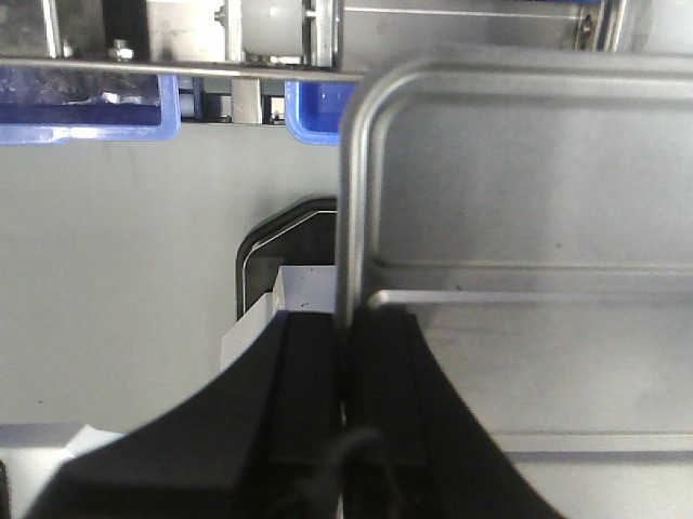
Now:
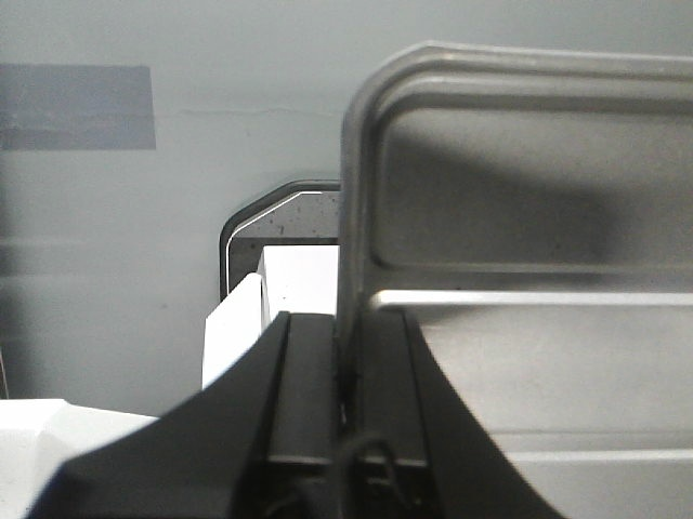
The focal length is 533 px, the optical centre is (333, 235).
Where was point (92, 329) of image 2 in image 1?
[109, 345]
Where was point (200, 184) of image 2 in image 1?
[219, 203]
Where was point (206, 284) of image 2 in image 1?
[221, 302]
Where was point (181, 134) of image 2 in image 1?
[201, 155]
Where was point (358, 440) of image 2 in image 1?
on the gripper
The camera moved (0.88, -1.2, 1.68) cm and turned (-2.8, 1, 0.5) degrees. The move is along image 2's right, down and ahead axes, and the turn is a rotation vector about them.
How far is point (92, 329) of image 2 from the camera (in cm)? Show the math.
Match in image 1: (109, 345)
Lens distortion: small
With the camera's turn undone = (109, 345) rotated by (2.8, -1, -0.5) degrees = (101, 321)
Parallax in x = 101 − 92 = 9 px, too small to triangulate
Estimated depth ≈ 96.2 cm
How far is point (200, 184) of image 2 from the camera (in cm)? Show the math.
Match in image 1: (219, 203)
Lens distortion: small
With the camera's turn undone = (219, 203) rotated by (2.8, -1, -0.5) degrees = (208, 178)
Parallax in x = 208 − 200 = 8 px, too small to triangulate
Estimated depth ≈ 90.8 cm
